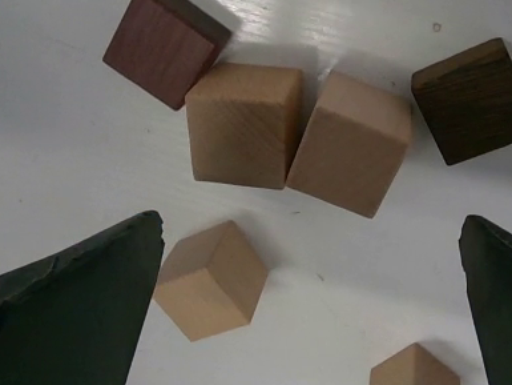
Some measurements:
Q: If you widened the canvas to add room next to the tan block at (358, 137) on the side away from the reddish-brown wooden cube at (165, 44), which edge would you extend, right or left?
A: Right.
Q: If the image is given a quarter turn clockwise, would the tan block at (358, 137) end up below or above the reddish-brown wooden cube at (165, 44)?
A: Below.
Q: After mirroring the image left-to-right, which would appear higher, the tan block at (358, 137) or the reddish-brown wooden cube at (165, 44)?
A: The reddish-brown wooden cube.
